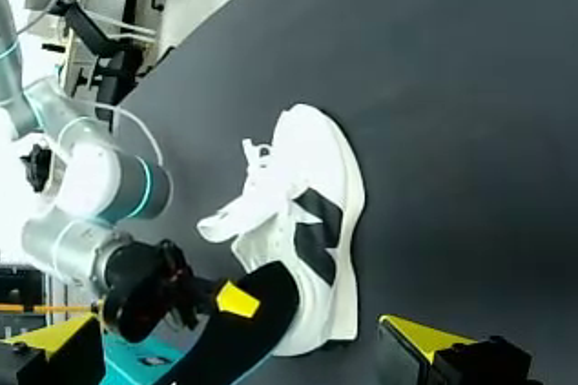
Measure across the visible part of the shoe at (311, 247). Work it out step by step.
Actual size ≈ 24.9 cm
Opposite edges: (245, 140), (358, 323)
Size in the image = √((358 − 245)² + (323 − 140)²) = 215 px
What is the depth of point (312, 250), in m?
0.385
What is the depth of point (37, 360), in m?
0.067
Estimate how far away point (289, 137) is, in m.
0.442
